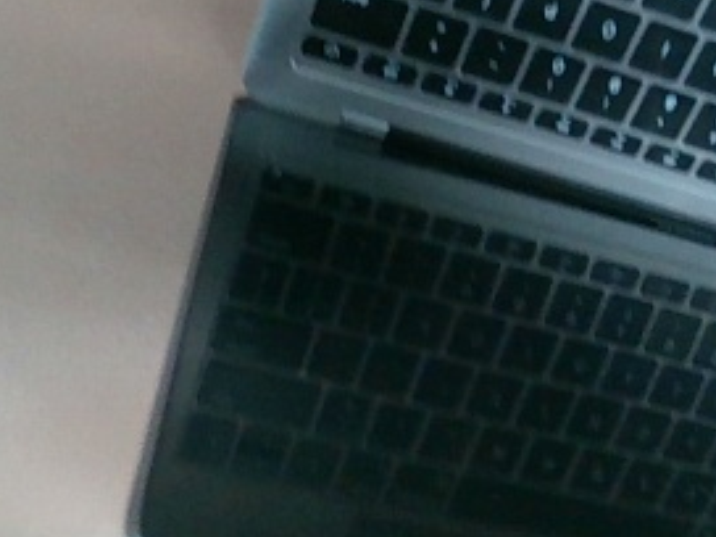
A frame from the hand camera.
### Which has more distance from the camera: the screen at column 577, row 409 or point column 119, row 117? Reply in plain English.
It's point column 119, row 117.

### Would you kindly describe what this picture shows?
A blurry close-up shows an open silver laptop on a plain pale surface, with its black keyboard reflected in the dark screen.

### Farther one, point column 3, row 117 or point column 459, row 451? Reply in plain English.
It would be point column 3, row 117.

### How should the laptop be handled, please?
Gently, without pressing on the screen.

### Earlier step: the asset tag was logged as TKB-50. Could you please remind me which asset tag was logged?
TKB-50

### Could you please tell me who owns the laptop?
Can't tell from the photo.

